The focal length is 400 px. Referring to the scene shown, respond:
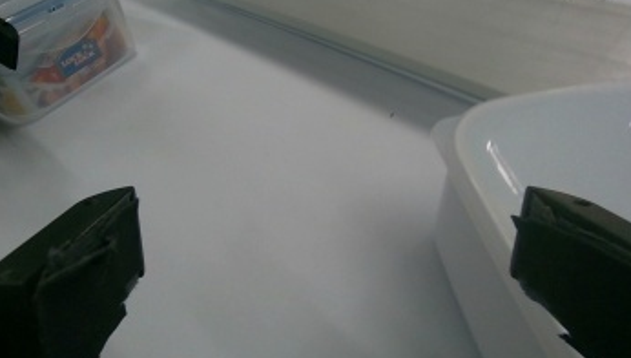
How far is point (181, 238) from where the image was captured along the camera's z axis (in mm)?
199

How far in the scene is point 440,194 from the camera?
21.0 cm

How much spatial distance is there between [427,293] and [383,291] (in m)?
0.019

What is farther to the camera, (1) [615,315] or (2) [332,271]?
(2) [332,271]

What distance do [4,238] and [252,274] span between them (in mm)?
141

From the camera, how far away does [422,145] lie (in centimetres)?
23.5

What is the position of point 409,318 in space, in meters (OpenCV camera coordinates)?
(0.039, 0.058, 0.167)

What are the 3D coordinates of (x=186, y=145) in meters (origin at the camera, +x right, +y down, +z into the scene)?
(-0.081, -0.021, 0.246)

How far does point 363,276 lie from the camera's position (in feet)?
0.594

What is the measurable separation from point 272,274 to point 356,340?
0.155ft

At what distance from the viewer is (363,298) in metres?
0.174

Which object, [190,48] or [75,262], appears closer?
[75,262]

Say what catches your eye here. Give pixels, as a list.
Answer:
- clear container (41,31)
- tub (562,152)

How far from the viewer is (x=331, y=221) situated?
20.2 centimetres

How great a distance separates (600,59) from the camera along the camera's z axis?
0.257 meters

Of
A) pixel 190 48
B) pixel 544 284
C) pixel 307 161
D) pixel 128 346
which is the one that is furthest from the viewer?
pixel 190 48

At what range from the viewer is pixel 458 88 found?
25.5 cm

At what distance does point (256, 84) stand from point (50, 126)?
0.148m
